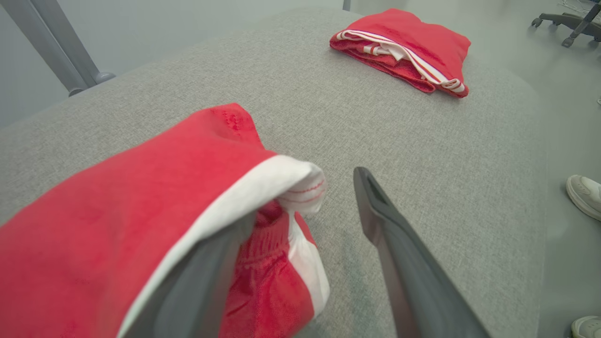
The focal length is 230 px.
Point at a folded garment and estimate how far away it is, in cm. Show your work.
Position in the image: (413, 42)
Edges: (355, 22), (462, 72)
Apparent span = √((462 − 355)² + (72 − 22)²) = 118 px
True span ≈ 13.8 cm
Distance from the camera = focal length × true span ÷ apparent span = 230 × 13.8 ÷ 118 = 26.9 cm
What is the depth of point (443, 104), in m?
0.247
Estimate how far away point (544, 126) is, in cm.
25.9
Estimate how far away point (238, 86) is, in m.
0.235
